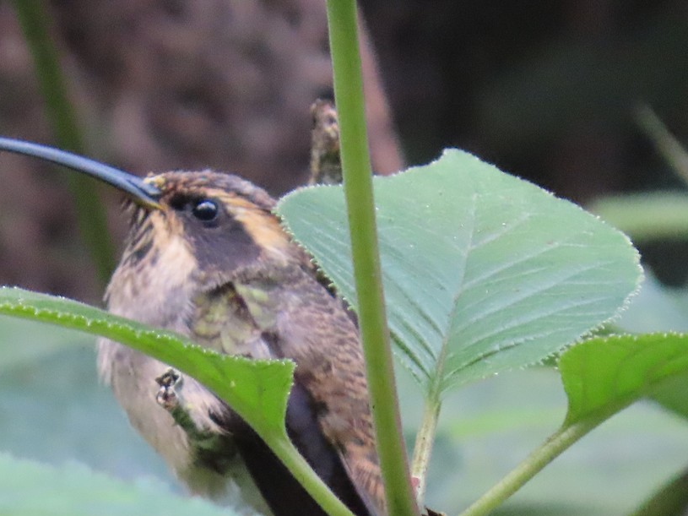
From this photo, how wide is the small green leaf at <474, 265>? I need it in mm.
32 mm wide.
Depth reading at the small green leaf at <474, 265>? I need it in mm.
Maybe 262 mm.
